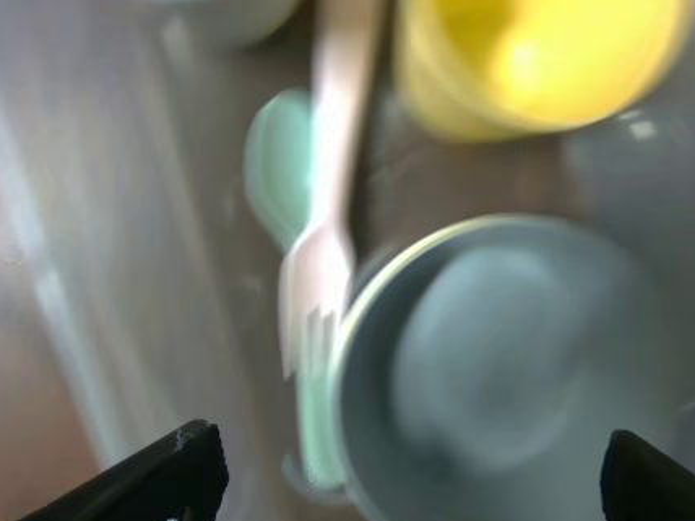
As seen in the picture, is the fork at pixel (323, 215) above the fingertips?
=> yes
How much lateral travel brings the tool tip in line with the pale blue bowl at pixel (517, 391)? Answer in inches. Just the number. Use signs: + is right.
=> 1.7
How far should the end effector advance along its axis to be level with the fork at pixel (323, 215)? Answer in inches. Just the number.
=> 5.1
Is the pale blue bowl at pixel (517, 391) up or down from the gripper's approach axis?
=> down
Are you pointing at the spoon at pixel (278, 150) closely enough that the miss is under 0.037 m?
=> no
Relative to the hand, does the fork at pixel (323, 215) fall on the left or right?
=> left
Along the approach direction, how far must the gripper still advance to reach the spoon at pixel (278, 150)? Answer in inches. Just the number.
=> 5.6
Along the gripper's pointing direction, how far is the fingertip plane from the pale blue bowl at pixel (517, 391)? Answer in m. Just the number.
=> 0.100
